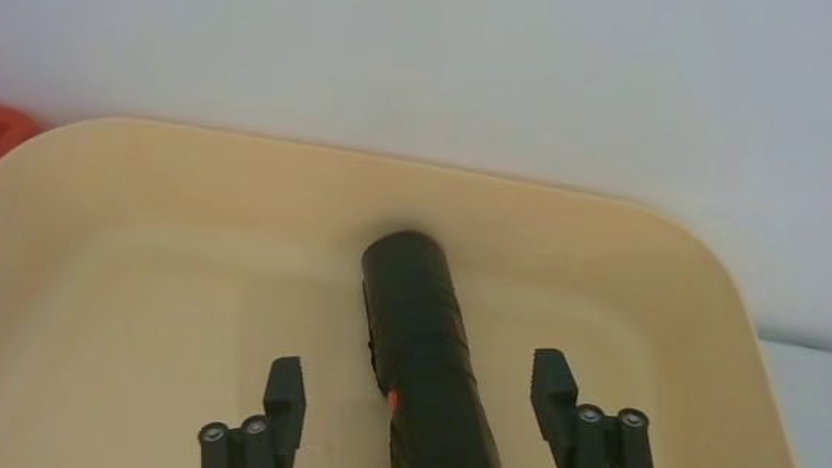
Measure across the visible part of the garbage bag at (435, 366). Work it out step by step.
True size: about 4.4 cm
Edges: (375, 376), (470, 361)
Apparent size = sqrt((470 - 375)^2 + (376 - 361)^2) = 96 px
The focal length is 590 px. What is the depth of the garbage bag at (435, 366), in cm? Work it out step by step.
Distance = focal length * true size / apparent size = 590 * 4.4 / 96 = 27.0 cm
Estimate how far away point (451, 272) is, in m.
0.341
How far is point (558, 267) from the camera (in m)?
0.329
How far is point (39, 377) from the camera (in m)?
0.289
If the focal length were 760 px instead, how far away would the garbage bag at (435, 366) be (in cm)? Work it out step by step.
Distance = focal length * true size / apparent size = 760 * 4.4 / 96 = 34.8 cm
